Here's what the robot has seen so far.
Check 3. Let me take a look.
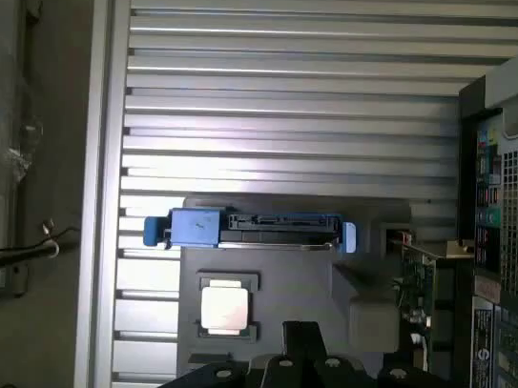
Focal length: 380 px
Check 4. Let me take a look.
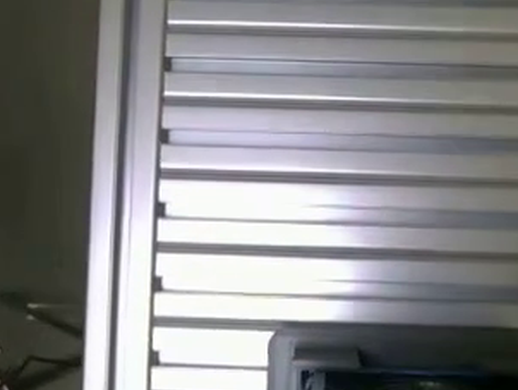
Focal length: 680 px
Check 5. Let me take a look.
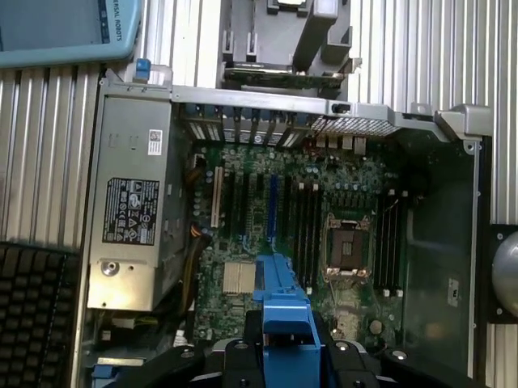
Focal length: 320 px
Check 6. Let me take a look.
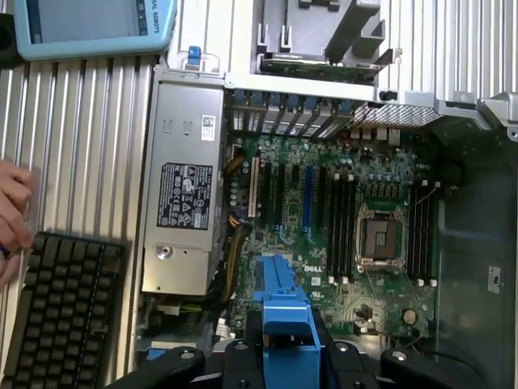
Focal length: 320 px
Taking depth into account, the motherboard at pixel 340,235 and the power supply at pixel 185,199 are 25.6 centimeters apart.
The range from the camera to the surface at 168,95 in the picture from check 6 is 32.1 centimeters.
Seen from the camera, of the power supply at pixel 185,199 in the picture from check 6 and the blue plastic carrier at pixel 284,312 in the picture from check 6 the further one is the power supply.
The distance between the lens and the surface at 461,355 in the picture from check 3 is 33.3 centimeters.
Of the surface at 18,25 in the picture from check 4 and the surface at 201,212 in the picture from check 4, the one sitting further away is the surface at 18,25 in the picture from check 4.
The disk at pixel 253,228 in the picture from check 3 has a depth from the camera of 20.6 centimeters.
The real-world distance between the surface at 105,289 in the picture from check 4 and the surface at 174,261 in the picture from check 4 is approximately 4.0 centimeters.
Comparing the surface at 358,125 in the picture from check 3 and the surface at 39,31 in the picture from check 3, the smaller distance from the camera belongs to the surface at 358,125 in the picture from check 3.
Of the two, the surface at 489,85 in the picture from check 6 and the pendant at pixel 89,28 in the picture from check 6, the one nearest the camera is the pendant at pixel 89,28 in the picture from check 6.
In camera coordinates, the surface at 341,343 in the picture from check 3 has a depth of 34.3 centimeters.
